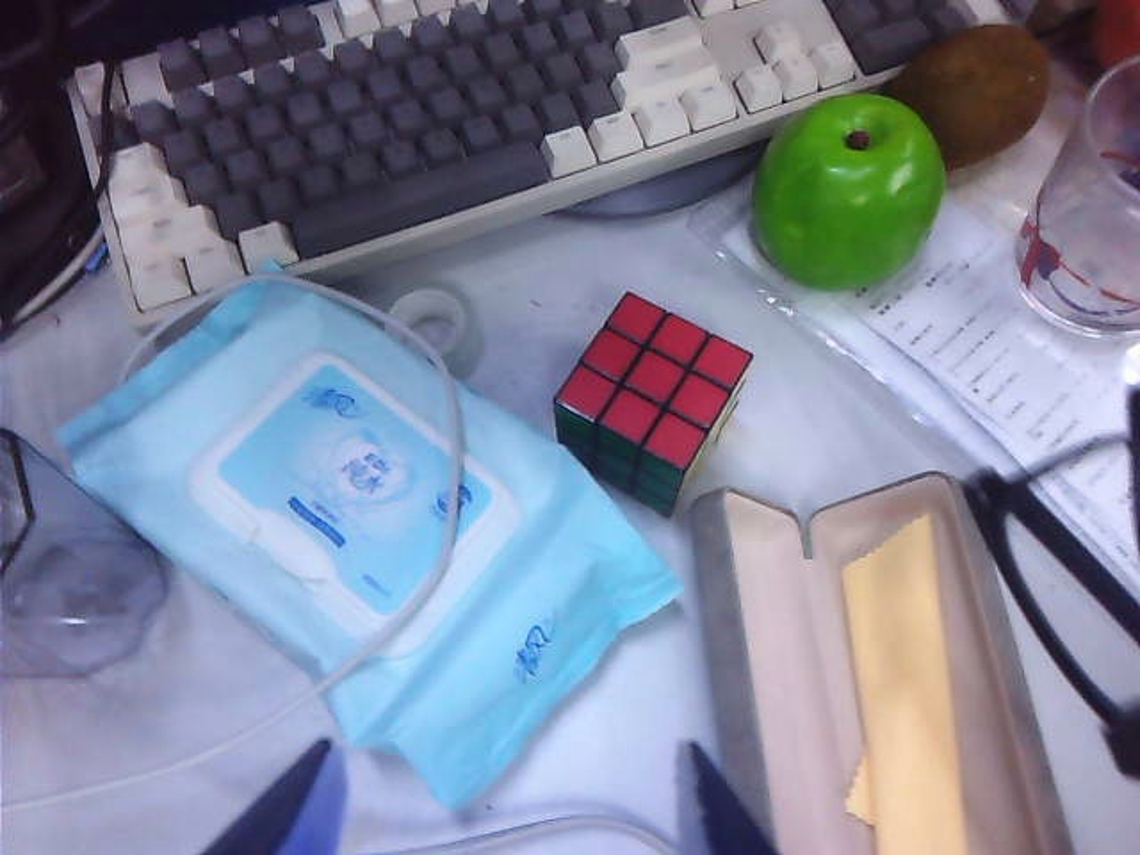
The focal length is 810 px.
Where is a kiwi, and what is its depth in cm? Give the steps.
Location: (971, 91)
Opposite edges: (938, 40), (1021, 138)
Size in the image = sqrt((1021 - 938)^2 + (138 - 40)^2) = 128 px
Physical size ≈ 5.8 cm
Depth = focal length * physical size / size in the image = 810 * 5.8 / 128 = 36.7 cm
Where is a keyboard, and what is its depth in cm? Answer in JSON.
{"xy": [447, 125], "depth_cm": 37.6}
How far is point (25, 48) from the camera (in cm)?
30.6
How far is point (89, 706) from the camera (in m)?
0.32
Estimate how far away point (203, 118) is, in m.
0.37
